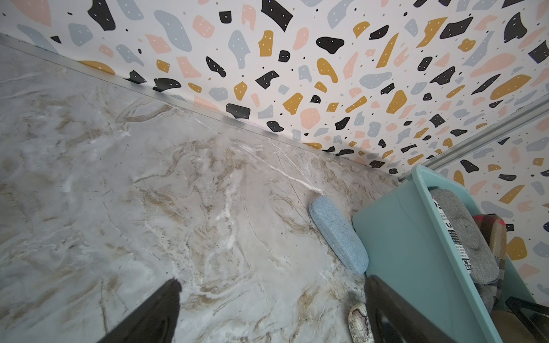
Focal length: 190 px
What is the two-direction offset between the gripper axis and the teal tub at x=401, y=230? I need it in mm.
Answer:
It's 236 mm to the right and 148 mm down.
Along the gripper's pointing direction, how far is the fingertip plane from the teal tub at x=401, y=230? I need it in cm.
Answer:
20.9 cm forward.
